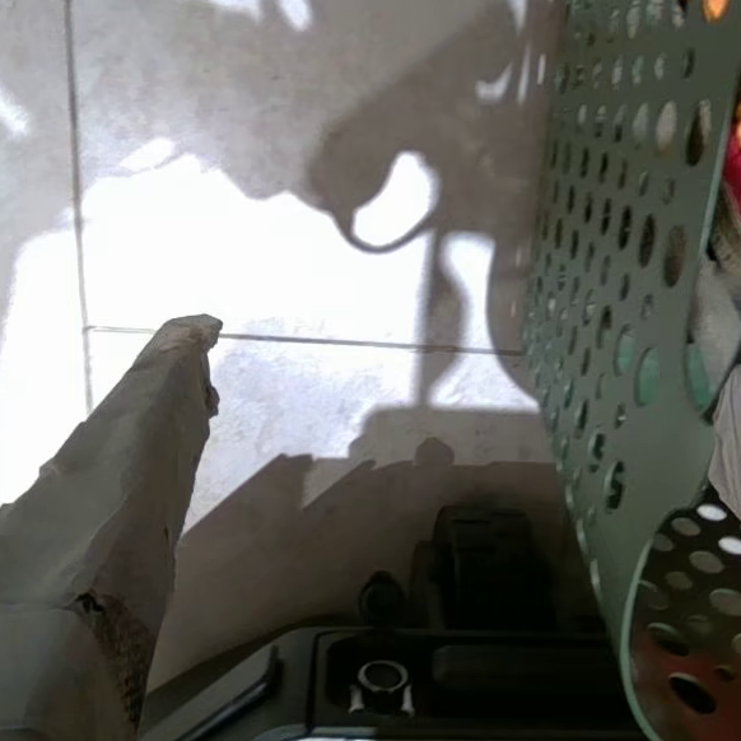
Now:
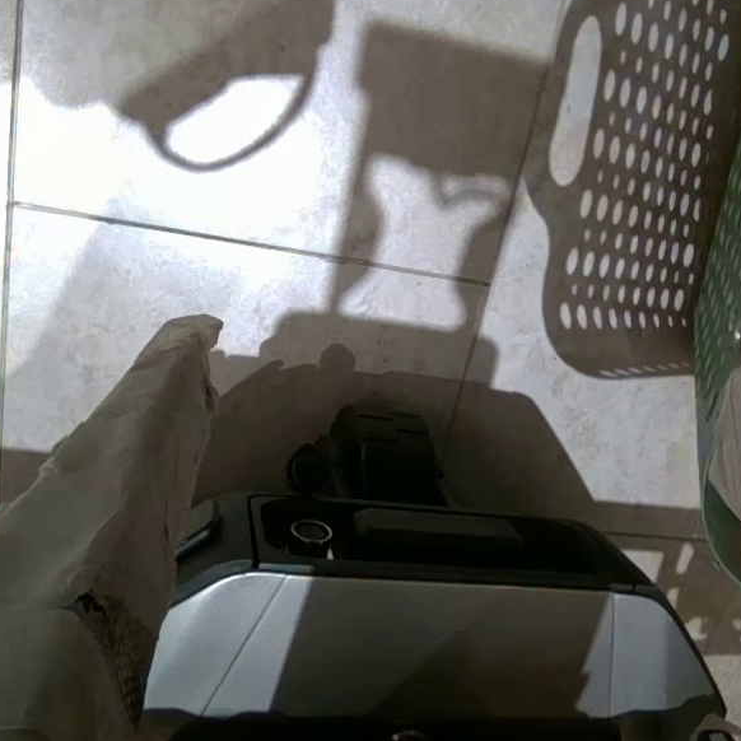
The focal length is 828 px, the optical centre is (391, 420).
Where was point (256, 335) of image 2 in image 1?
[344, 435]
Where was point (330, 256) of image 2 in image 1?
[414, 346]
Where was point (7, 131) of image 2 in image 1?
[75, 258]
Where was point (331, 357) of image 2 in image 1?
[427, 452]
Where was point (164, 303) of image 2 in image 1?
[245, 411]
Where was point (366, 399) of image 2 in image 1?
[468, 494]
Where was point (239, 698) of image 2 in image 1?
out of view
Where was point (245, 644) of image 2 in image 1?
out of view
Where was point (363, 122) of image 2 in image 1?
[436, 199]
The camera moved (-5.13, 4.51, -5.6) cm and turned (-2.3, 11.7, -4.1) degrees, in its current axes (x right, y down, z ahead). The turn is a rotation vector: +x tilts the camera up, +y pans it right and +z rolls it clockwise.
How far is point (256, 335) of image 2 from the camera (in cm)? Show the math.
Same point in image 1: (344, 435)
Lens distortion: small
Corrected for the turn = (344, 435) rotated by (2.3, -11.7, 4.1) degrees = (170, 392)
Shift in x = 170 - 256 = -86 px
Pixels from centre = 170 - 391 = -221 px
Depth = (focal length * move right - pixels from centre * move ahead) / shift = (828 * (-5.13) - (-221) * (-5.6)) / (-86) = (-4247.64 - 1237.6) / (-86) = -5485.24 / (-86) = 63.8 cm
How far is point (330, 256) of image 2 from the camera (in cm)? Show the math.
Same point in image 1: (414, 346)
Lens distortion: small
Corrected for the turn = (414, 346) rotated by (2.3, -11.7, 4.1) degrees = (250, 307)
Shift in x = 250 - 330 = -80 px
Pixels from centre = 250 - 391 = -141 px
Depth = (focal length * move right - pixels from centre * move ahead) / shift = (828 * (-5.13) - (-141) * (-5.6)) / (-80) = (-4247.64 - 789.6) / (-80) = -5037.24 / (-80) = 63.0 cm
